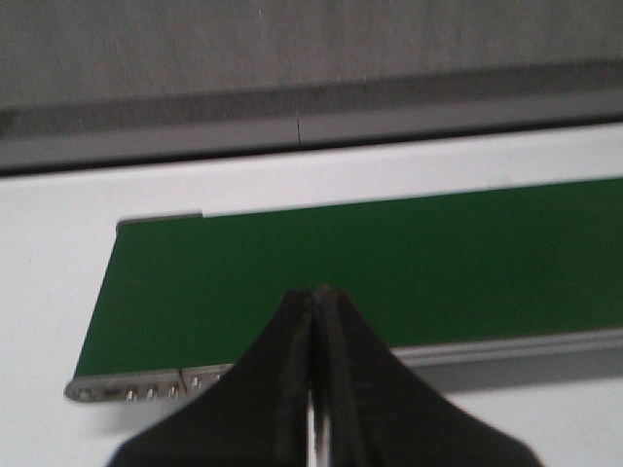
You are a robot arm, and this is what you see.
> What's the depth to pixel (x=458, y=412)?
0.069 m.
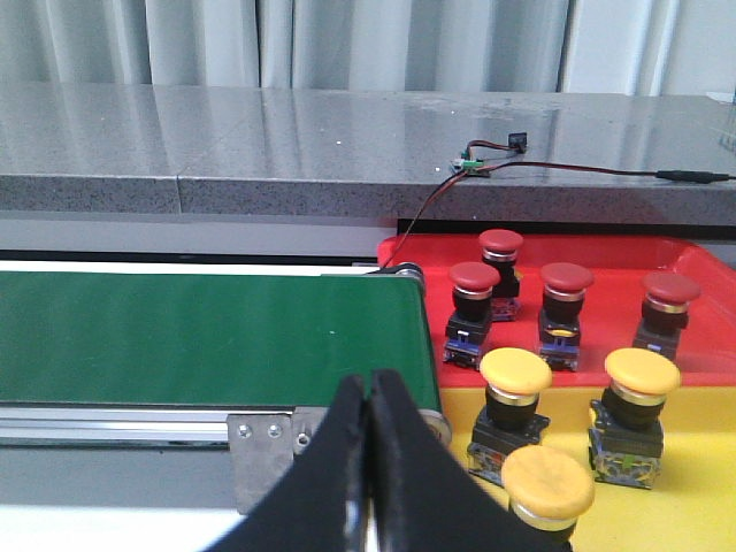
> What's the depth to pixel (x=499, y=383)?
0.299 m.
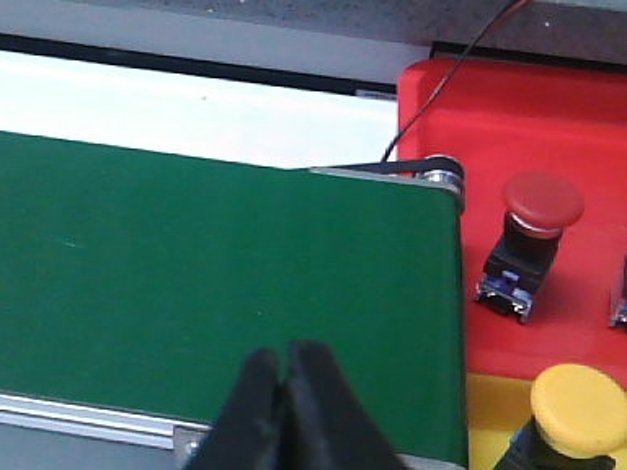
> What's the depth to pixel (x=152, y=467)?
0.338 m.
